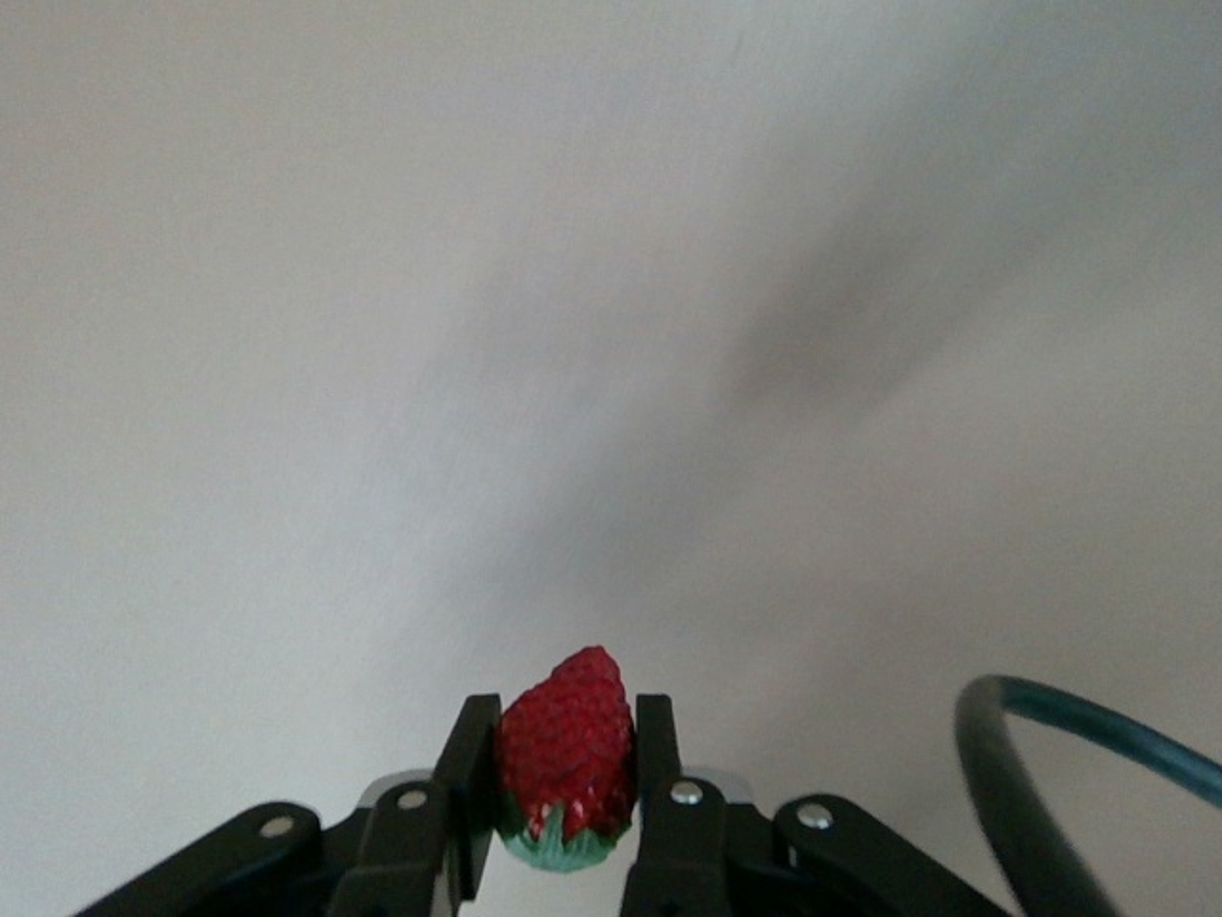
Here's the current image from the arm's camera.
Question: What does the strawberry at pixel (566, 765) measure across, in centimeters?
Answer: 2.6cm.

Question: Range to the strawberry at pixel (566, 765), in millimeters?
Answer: 132mm.

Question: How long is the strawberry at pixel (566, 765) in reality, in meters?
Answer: 0.040m.

